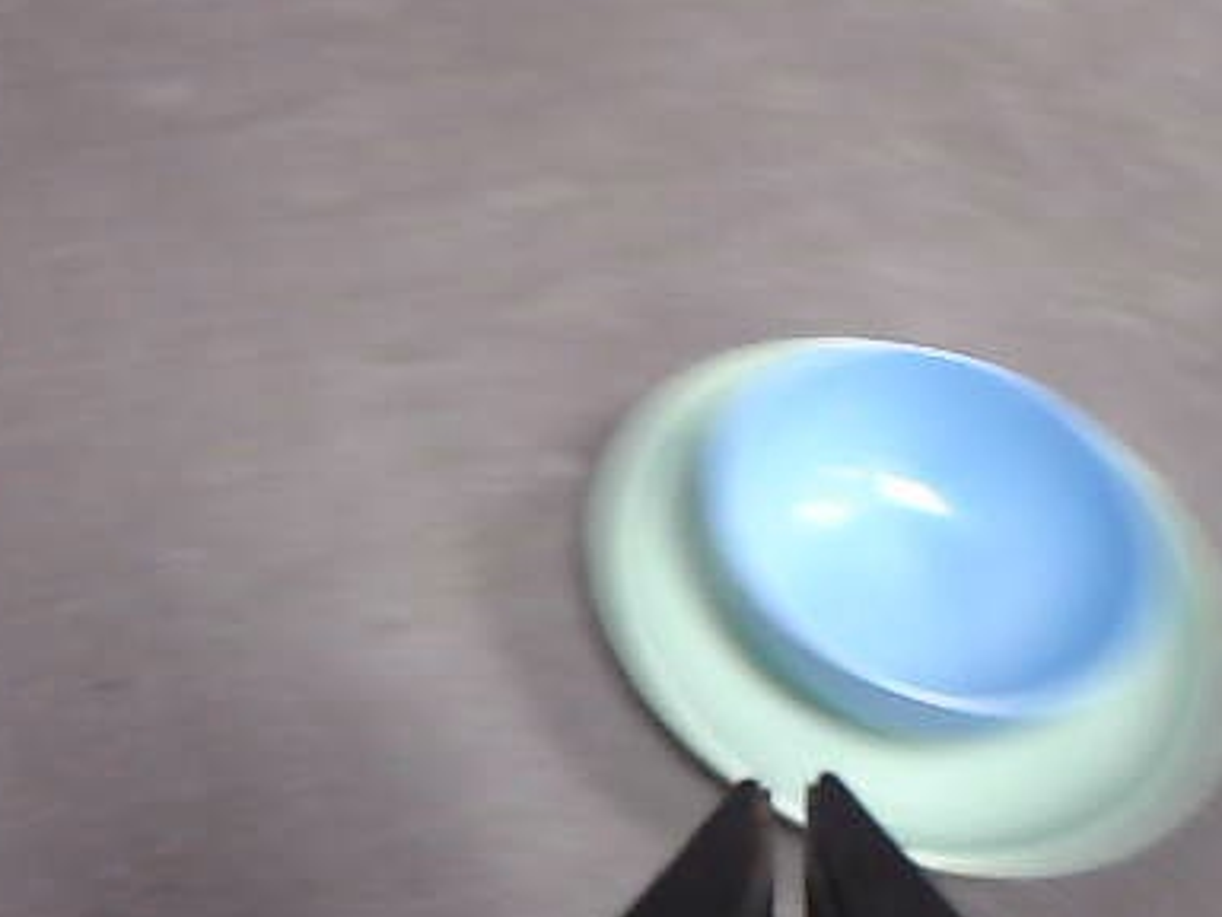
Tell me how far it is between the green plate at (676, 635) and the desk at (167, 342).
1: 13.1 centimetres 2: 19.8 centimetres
2
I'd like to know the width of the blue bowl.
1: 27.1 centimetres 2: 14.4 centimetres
2
